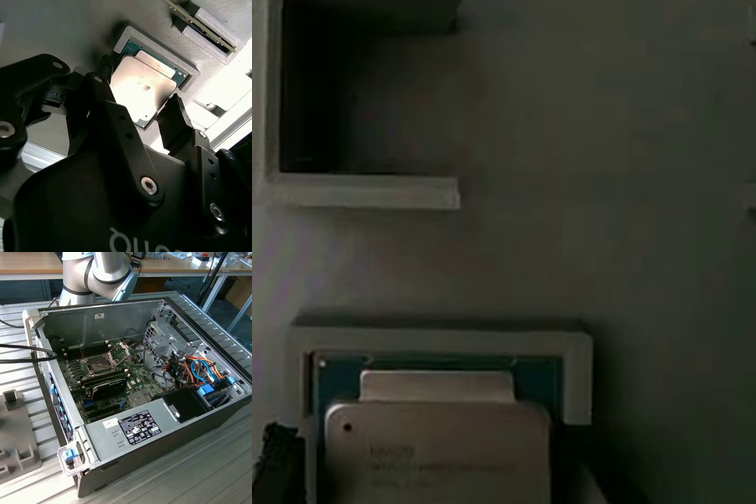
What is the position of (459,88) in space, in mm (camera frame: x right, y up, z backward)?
(-9, 32, -162)

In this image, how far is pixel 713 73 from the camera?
0.554ft

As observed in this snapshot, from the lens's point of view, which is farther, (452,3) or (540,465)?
(540,465)

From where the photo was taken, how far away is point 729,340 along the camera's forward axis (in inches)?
6.90

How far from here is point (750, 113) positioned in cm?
17.1

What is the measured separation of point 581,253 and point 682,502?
0.182ft

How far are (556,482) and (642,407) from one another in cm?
2.5

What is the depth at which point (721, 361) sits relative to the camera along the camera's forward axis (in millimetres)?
175

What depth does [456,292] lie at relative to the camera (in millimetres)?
166

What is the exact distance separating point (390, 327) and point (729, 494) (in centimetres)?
7.7

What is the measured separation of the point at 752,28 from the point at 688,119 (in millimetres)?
22

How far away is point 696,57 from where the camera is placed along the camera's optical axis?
0.168 m

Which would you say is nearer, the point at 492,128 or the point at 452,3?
the point at 452,3

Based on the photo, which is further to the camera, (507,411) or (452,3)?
(507,411)

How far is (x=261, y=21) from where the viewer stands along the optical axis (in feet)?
0.388

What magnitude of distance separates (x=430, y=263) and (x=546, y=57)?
0.047m

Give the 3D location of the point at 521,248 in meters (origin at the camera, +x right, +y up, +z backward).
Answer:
(0.003, 0.001, -0.167)

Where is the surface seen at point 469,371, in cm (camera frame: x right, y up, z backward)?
(-0.7, -2.3, -16.0)

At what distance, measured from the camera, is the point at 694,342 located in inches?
6.86

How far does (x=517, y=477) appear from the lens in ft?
0.518
